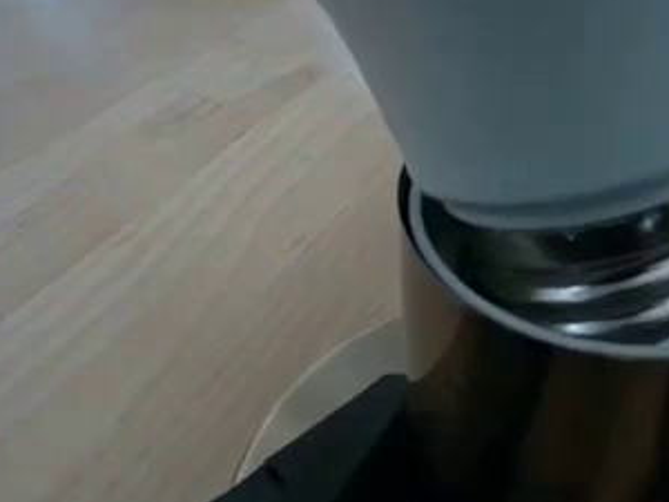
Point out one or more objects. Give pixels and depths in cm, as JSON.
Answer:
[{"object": "brass socket", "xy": [556, 458], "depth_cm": 6.7}]

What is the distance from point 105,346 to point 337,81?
0.419 feet

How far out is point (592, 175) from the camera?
0.176 ft

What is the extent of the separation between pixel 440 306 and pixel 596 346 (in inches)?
0.59

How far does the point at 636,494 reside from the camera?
0.069 meters

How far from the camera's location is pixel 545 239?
0.061 m

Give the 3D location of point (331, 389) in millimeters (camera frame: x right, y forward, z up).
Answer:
(0, 141, -27)

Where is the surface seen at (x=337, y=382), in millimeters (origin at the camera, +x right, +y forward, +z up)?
(1, 141, -25)

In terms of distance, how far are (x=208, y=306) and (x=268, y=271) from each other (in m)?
0.017

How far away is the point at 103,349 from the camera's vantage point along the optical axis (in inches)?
6.57

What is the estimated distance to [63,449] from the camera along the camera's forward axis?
0.148 m

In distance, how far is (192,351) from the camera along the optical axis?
16.5 cm

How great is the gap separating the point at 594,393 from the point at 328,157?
0.548 feet

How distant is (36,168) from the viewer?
220 millimetres

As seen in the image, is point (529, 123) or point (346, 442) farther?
point (346, 442)

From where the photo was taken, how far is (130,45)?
277 mm

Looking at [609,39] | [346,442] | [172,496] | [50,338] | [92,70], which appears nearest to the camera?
[609,39]
